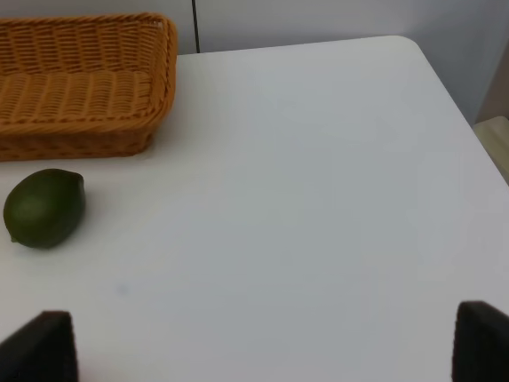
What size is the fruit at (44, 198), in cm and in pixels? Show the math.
True size ≈ 6.9 cm
Endpoints: (44, 170), (44, 248)
Apparent size = 248 − 170 = 78 px
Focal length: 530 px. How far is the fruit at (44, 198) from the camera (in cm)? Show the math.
Depth = focal length × true size ÷ apparent size = 530 × 6.9 ÷ 78 = 46.9 cm
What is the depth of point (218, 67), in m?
0.66
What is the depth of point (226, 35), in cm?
69.5
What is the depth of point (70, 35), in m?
0.62
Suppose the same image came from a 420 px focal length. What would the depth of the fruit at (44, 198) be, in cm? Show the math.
Depth = focal length × true size ÷ apparent size = 420 × 6.9 ÷ 78 = 37.2 cm
